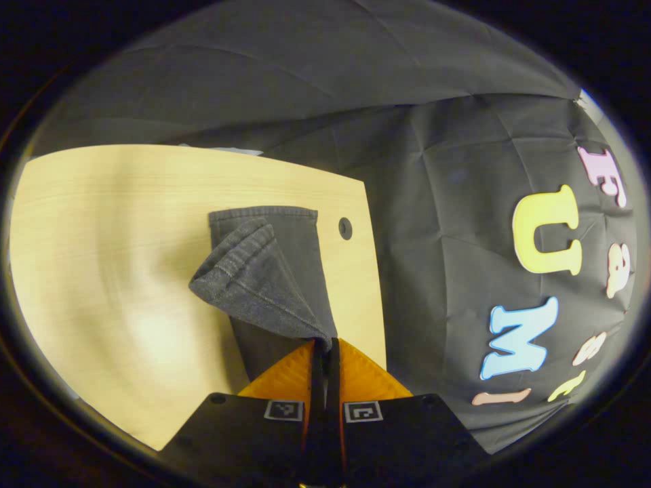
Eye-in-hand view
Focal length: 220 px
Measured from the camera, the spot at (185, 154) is 25.9 centimetres away.
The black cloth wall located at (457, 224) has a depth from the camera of 75.4 centimetres.
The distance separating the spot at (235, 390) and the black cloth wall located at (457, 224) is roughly 91.8 centimetres.
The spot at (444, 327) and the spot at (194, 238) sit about 93.7 centimetres from each other.
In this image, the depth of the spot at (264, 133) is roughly 104.4 centimetres.
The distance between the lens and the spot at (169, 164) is 23.7 centimetres.
